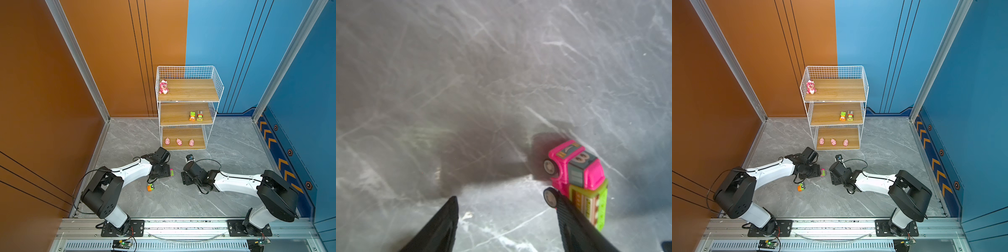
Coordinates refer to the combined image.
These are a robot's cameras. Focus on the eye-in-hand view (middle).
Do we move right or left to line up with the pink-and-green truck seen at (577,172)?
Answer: right
